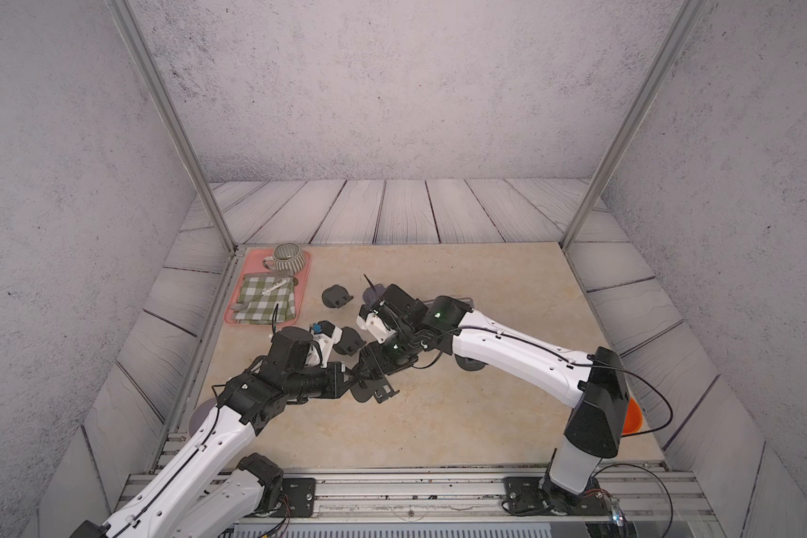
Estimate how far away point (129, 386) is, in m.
0.765
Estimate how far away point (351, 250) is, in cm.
122.8
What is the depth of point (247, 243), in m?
1.273
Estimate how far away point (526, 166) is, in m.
1.052
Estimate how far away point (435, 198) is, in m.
1.135
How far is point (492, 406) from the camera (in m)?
0.881
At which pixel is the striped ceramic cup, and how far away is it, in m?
(285, 259), 1.093 m
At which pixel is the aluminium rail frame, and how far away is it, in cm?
(292, 497), 74.0 cm
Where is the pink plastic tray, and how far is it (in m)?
(253, 262), 1.204 m
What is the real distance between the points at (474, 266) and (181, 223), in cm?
89.7
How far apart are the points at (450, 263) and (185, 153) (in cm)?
85.4
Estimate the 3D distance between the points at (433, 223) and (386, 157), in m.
0.293
